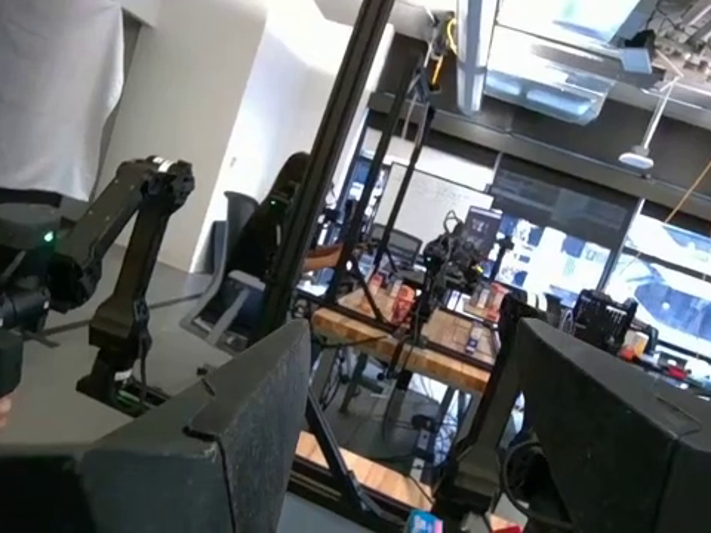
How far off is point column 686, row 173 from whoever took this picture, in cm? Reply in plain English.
The distance from the camera to point column 686, row 173 is 429.2 centimetres.

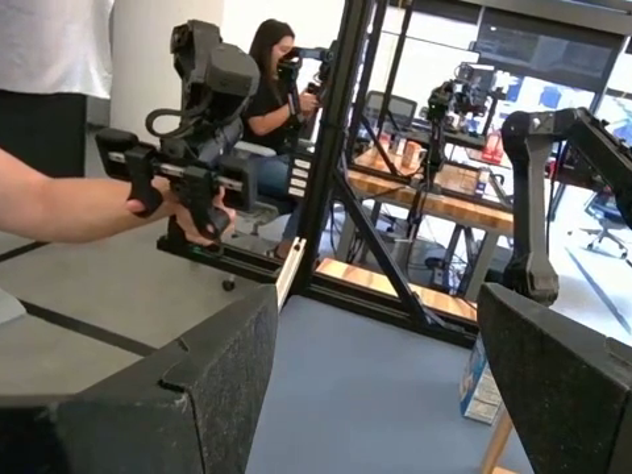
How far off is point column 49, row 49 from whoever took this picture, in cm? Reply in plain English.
The distance from the camera to point column 49, row 49 is 210.9 centimetres.

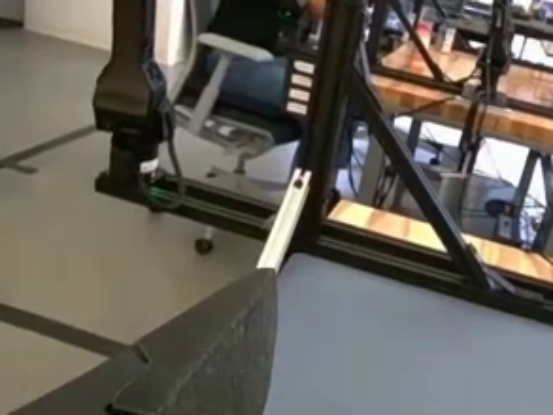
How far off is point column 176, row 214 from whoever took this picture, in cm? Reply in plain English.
The distance from the camera to point column 176, row 214 is 82.4 centimetres.

